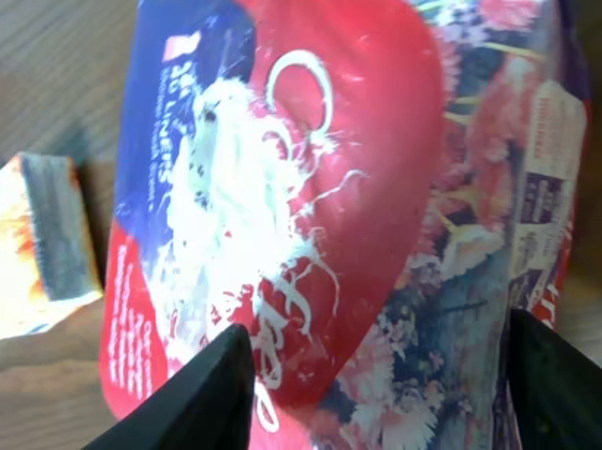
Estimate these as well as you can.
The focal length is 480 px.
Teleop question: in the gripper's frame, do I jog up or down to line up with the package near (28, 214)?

Move the gripper down.

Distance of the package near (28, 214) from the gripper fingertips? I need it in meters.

That's about 0.180 meters.

